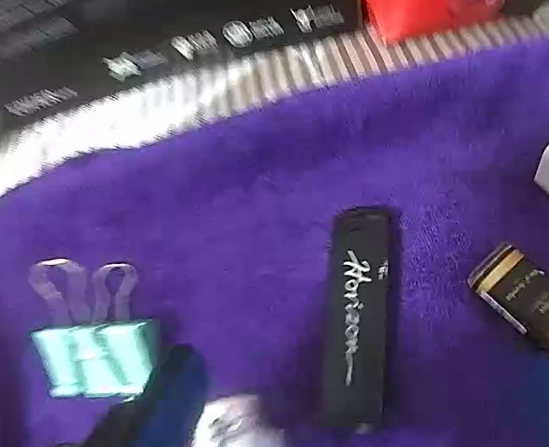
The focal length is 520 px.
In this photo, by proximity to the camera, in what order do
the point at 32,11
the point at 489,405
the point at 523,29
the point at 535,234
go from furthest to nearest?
the point at 523,29 → the point at 32,11 → the point at 535,234 → the point at 489,405

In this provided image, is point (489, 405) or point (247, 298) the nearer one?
point (489, 405)

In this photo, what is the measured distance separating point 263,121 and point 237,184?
27 mm

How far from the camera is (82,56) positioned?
0.25m

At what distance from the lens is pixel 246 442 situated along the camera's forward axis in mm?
134

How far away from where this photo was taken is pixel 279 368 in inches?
6.80

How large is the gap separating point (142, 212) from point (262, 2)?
12.0cm

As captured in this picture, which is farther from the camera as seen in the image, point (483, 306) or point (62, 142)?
point (62, 142)

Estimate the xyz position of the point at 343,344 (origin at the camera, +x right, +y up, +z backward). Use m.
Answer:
(0.021, -0.039, -0.162)

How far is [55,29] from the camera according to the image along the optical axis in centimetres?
23.1

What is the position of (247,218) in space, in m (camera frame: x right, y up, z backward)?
(-0.011, 0.002, -0.205)

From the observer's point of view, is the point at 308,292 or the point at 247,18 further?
the point at 247,18

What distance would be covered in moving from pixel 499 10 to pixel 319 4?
95 mm

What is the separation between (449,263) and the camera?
18.1 centimetres

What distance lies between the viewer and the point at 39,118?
27.2 centimetres

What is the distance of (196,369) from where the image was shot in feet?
0.34

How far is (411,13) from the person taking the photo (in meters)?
0.24

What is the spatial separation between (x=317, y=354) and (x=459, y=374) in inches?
1.92

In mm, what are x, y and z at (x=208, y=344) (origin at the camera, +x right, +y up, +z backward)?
(-25, -43, -182)

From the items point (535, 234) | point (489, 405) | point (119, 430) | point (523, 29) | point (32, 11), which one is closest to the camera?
point (119, 430)

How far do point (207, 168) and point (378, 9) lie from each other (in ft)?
0.42

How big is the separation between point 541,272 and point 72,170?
181 millimetres

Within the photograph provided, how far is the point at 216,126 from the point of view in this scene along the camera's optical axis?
19.5 centimetres
